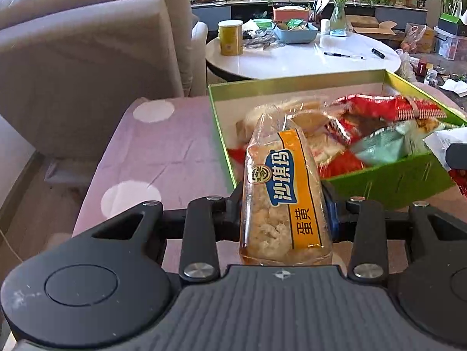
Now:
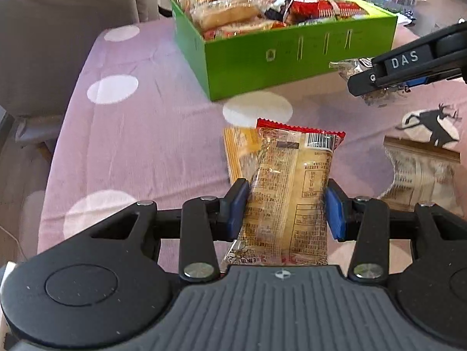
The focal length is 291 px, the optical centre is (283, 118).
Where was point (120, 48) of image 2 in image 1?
[149, 132]
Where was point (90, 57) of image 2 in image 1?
[114, 142]
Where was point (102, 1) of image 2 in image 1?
[136, 63]
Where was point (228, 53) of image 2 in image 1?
hidden
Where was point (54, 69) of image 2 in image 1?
[86, 122]
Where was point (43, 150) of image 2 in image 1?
[74, 194]
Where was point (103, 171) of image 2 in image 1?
hidden
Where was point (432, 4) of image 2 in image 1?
out of view
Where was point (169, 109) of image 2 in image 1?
hidden
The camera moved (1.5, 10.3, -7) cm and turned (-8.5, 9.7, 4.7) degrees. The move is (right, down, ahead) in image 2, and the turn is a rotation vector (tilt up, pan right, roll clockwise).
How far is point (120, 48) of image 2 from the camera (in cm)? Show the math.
Match in image 1: (149, 132)
Lens distortion: too large to triangulate
Estimated depth ~ 41.3 cm
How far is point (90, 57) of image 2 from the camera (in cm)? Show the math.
Match in image 1: (114, 142)
Lens distortion: too large to triangulate
Estimated depth ~ 38.7 cm
